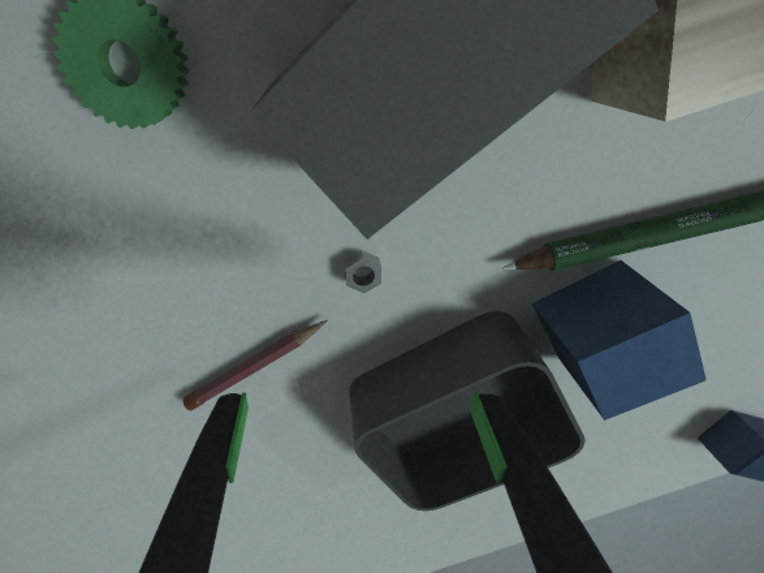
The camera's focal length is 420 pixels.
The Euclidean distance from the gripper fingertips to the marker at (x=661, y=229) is 0.155m.
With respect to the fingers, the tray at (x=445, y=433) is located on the right.
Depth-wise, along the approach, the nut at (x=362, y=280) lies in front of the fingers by 0.080m.
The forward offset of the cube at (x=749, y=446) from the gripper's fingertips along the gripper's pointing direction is 0.067m.
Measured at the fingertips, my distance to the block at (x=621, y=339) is 0.119m.
